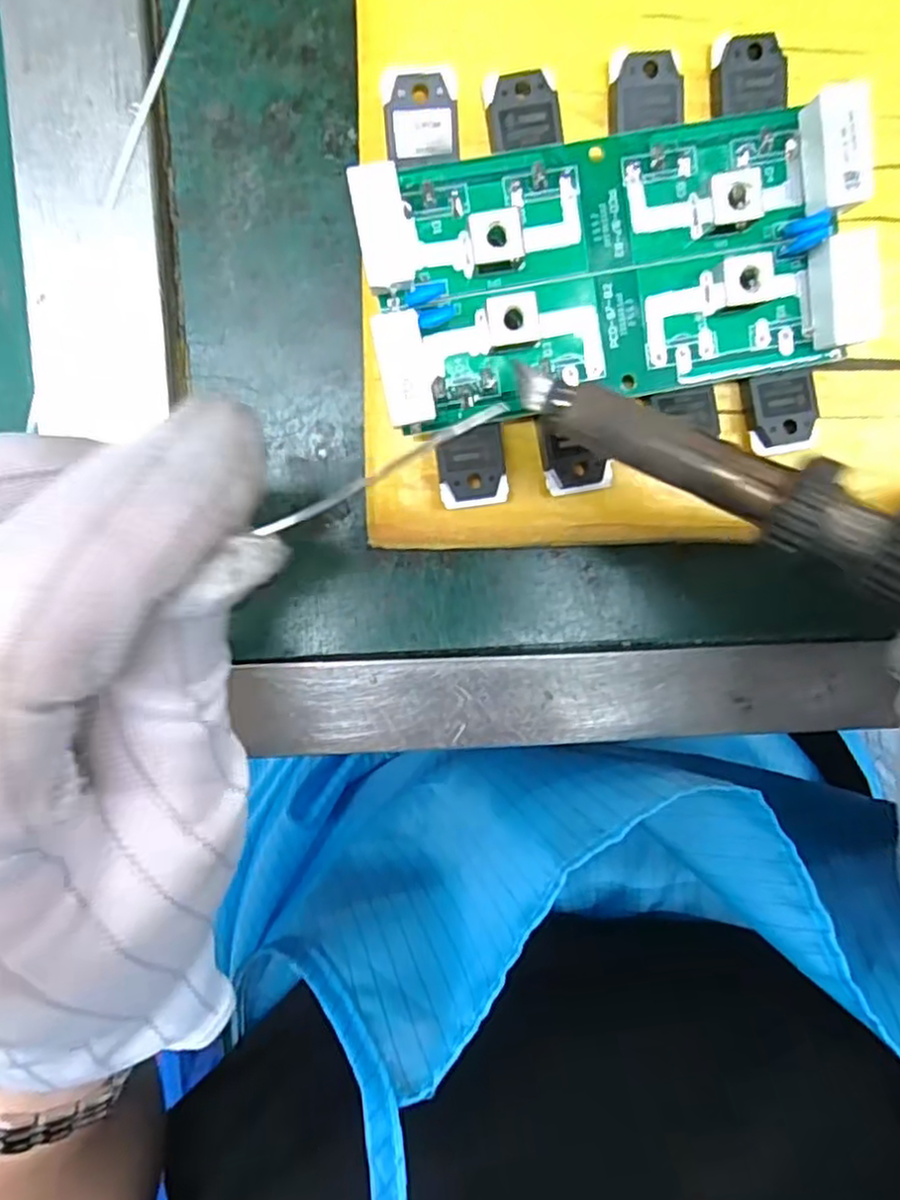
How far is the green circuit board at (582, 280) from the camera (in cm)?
15.2
